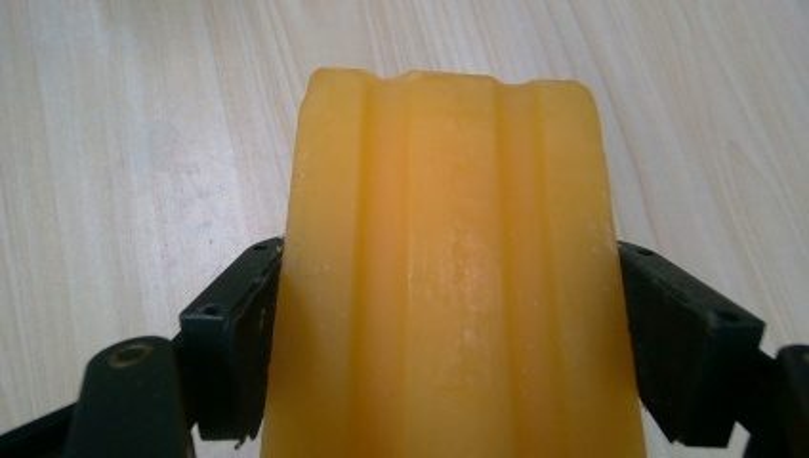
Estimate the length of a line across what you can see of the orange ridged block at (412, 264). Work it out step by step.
True size ~ 6.2 cm
Edges: (283, 264), (617, 264)
Apparent size = 617 - 283 = 334 px
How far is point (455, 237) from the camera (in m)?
0.073
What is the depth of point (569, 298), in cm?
7.2
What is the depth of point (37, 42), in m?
0.205
